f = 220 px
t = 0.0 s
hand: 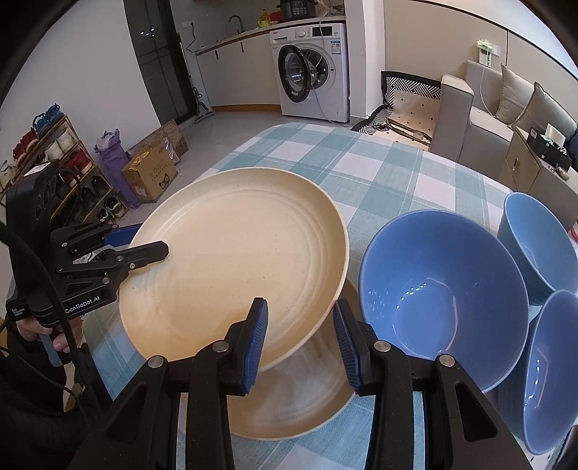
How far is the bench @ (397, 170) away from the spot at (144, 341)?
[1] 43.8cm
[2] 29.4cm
[1] 43.8cm
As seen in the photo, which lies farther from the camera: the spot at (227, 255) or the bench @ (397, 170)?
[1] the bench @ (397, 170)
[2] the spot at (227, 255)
[1] the bench @ (397, 170)
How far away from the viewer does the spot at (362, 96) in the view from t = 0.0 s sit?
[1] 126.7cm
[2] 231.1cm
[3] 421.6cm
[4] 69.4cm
[1] 126.7cm
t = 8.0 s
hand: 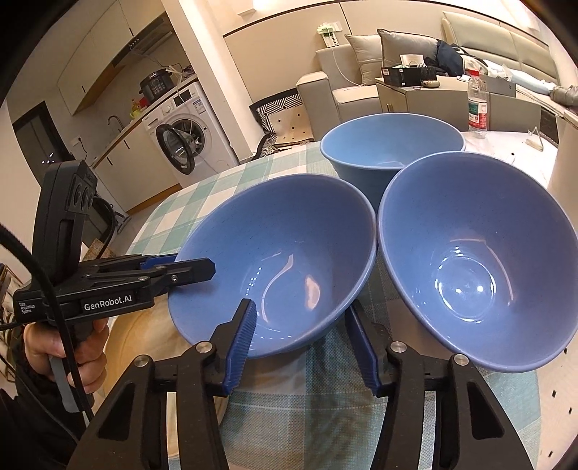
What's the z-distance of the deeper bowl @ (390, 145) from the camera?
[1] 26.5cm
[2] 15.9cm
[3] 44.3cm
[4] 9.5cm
[1] 26.5cm
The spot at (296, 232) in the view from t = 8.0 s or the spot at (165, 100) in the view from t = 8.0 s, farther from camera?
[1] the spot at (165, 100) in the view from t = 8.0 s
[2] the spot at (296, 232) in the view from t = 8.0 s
[1] the spot at (165, 100) in the view from t = 8.0 s
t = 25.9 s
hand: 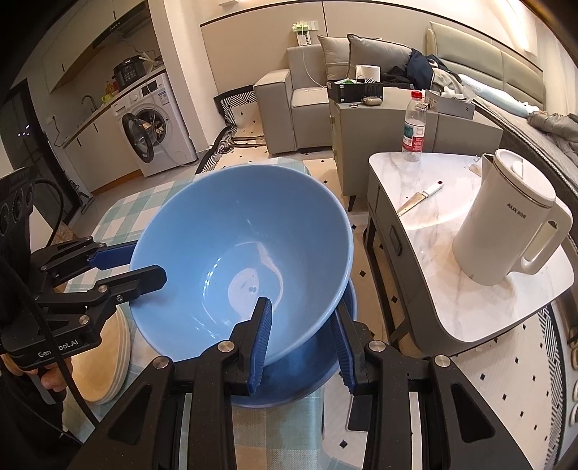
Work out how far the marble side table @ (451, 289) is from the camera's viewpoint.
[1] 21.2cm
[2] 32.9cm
[2] 32.9cm
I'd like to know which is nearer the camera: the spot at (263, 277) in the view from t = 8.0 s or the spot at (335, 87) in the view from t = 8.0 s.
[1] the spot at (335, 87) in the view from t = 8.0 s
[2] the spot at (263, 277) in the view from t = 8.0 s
[2] the spot at (263, 277) in the view from t = 8.0 s
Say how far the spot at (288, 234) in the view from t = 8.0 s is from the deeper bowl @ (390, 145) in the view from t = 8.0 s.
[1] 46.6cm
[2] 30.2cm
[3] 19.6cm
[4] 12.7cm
[3] 19.6cm
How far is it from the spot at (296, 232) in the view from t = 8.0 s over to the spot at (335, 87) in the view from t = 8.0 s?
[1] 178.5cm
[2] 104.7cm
[1] 178.5cm
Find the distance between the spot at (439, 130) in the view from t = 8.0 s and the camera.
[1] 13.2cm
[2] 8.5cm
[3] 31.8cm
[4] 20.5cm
[4] 20.5cm
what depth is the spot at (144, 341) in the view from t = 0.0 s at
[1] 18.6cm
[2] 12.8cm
[2] 12.8cm
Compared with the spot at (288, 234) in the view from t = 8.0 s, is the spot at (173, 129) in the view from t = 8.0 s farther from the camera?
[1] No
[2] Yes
[2] Yes
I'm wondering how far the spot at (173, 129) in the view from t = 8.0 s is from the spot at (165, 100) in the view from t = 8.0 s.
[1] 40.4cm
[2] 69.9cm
[1] 40.4cm
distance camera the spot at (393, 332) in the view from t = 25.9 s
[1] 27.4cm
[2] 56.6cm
[2] 56.6cm
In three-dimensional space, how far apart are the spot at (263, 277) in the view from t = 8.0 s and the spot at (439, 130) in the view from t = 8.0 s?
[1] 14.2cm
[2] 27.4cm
[2] 27.4cm
